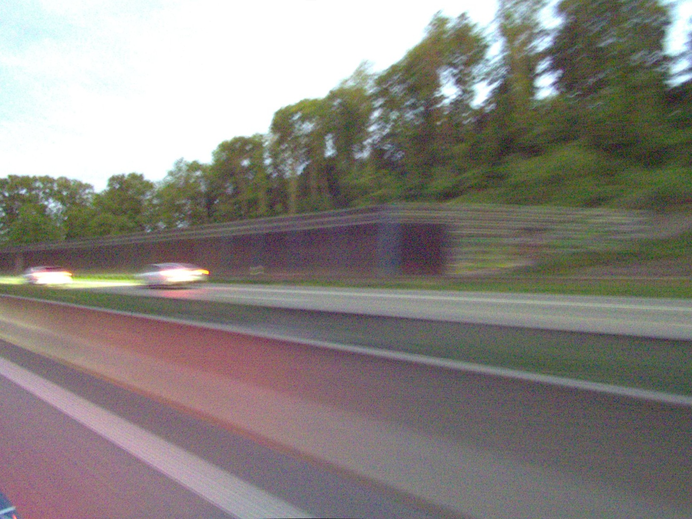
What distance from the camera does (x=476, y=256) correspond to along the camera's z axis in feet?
88.5

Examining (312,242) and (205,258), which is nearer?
(312,242)

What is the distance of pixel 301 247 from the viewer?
1201 inches

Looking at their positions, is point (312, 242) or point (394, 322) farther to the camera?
point (312, 242)

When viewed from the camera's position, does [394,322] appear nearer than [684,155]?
Yes

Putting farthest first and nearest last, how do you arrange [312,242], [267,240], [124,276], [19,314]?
[124,276], [267,240], [312,242], [19,314]

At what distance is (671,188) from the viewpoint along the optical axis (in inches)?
1273

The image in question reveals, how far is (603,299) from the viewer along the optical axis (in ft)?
53.5

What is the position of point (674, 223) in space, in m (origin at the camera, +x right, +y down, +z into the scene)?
(20.64, -2.23, 28.86)

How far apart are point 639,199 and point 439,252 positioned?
16.1 metres

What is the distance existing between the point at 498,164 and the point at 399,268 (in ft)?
130

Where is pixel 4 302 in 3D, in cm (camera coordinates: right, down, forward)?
(-715, 88, 853)

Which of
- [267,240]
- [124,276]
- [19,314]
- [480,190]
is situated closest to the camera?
[19,314]

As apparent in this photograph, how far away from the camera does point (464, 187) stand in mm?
50625

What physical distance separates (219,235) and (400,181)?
31437 millimetres

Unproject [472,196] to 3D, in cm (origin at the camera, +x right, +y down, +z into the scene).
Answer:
(1414, -689, 4972)

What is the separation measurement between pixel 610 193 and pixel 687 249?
1341cm

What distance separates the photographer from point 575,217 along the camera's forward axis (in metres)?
27.9

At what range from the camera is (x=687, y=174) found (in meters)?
35.8

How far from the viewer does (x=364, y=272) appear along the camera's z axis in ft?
88.8

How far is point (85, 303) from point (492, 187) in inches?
1812

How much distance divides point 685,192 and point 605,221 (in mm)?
8530

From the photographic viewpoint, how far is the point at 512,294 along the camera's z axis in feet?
64.2
